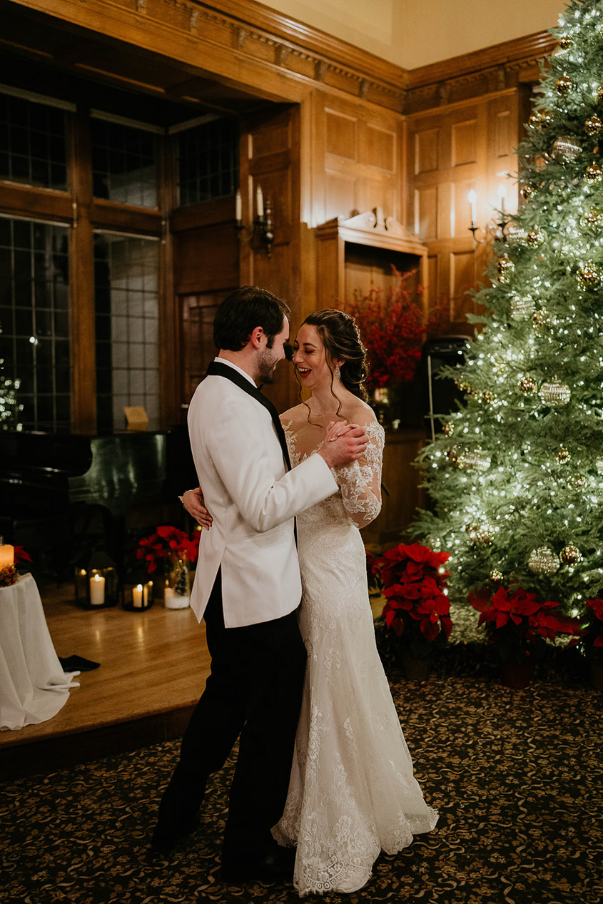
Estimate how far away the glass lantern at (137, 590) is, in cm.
485.9
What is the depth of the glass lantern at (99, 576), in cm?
494.1
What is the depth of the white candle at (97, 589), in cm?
488.7
